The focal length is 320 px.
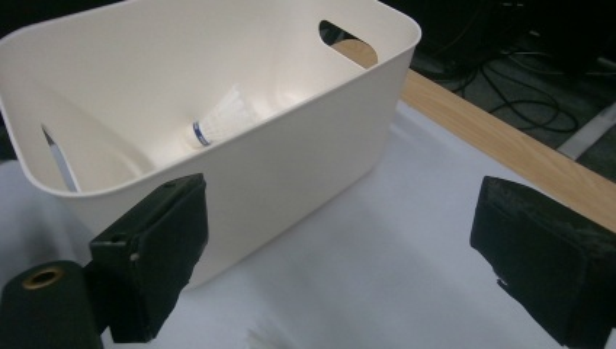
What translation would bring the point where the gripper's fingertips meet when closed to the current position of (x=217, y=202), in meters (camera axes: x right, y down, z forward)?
(-0.061, 0.010, 0.072)

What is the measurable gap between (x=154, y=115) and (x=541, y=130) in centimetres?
149.4

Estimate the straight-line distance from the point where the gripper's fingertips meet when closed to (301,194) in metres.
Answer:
0.14

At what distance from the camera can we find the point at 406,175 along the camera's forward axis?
0.33 meters

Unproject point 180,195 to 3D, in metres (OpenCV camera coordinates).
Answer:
(-0.031, 0.005, 0.077)

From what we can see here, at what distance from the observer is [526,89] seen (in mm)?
1469

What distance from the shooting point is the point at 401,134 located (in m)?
0.37

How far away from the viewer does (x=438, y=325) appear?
9.41 inches

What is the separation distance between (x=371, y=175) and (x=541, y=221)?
0.863ft

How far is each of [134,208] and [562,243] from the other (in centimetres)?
9.0

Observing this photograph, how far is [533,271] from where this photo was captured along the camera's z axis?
69 mm

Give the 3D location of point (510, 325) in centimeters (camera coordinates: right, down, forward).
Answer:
(15.5, 11.5, 24.0)

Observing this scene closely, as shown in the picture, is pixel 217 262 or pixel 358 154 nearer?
pixel 217 262

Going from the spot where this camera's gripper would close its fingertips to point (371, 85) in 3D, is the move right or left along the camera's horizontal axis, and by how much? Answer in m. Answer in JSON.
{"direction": "right", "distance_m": 0.033}

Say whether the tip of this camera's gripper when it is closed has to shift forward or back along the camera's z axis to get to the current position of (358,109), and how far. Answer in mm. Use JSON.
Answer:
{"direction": "forward", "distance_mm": 104}

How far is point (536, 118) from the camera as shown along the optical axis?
1.34 metres

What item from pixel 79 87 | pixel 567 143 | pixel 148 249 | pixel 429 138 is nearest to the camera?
pixel 148 249

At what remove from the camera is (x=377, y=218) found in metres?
0.30

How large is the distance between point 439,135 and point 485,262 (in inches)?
6.14

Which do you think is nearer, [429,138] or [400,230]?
[400,230]

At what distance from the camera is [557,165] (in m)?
0.37

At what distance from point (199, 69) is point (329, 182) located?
0.18m

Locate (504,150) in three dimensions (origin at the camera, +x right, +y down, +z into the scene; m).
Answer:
(0.242, -0.029, 0.385)

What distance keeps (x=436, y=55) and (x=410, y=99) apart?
1.18 m

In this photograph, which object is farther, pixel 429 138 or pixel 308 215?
pixel 429 138

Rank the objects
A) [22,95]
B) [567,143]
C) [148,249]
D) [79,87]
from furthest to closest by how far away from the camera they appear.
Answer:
1. [567,143]
2. [79,87]
3. [22,95]
4. [148,249]

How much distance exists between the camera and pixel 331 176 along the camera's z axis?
0.27 m
